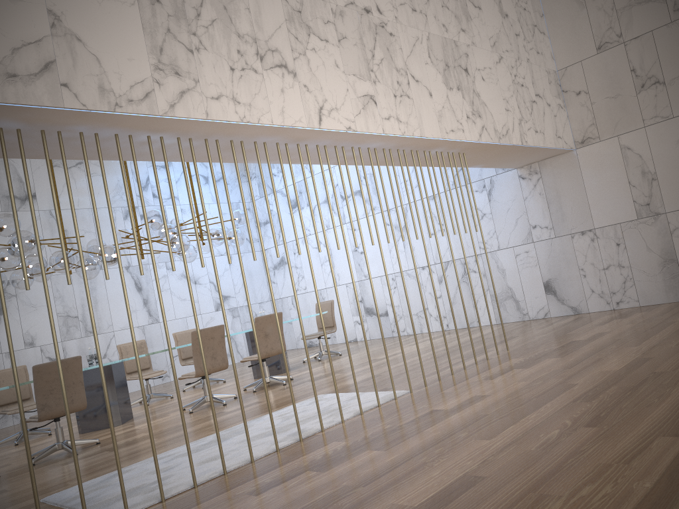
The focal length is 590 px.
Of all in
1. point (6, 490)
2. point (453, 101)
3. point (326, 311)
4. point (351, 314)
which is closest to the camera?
point (6, 490)

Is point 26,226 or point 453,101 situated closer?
point 453,101

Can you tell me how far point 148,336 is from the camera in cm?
1207

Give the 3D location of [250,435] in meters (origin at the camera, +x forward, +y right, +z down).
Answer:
(5.12, -0.78, 1.58)

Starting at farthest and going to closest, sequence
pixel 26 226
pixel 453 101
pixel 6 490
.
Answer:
pixel 26 226
pixel 453 101
pixel 6 490

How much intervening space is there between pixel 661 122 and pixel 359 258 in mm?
6091

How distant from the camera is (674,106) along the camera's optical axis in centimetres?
803

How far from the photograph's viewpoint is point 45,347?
10.7 m

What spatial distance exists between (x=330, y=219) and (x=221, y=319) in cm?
340

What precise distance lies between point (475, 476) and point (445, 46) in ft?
17.1

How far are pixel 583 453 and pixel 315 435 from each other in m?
2.24

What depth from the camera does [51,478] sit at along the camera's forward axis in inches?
204

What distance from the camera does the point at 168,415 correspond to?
24.5 ft

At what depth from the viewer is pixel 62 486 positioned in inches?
188

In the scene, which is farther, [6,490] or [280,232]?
[280,232]

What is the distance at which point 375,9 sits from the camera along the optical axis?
5987 millimetres

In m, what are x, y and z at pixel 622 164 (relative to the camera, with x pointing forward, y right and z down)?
(8.55, 4.11, -1.31)

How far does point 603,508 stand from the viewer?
2.40 m

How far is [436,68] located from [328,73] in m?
1.83

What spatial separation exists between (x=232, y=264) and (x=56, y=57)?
10.5 m

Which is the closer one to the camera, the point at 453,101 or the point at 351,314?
the point at 453,101

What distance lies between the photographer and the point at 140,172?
12.7 m

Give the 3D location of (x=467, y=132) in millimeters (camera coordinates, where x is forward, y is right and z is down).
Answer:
(6810, 1486, -1417)
